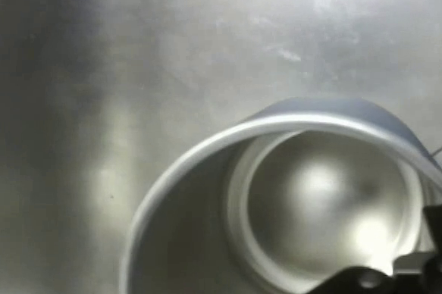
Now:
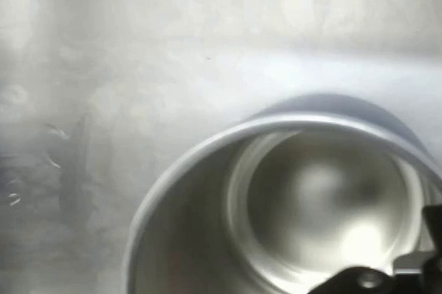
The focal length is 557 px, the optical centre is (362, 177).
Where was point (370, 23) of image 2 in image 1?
out of view
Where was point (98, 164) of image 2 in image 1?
out of view
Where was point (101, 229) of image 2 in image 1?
out of view
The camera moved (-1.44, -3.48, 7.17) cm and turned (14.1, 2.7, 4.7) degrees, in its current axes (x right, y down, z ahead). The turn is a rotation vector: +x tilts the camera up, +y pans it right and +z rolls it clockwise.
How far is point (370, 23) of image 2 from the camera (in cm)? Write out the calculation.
Match in image 1: out of view, so can't triangulate
Depth ≈ 22.8 cm
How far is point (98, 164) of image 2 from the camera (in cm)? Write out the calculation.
Match in image 1: out of view, so can't triangulate
Depth ≈ 23.8 cm
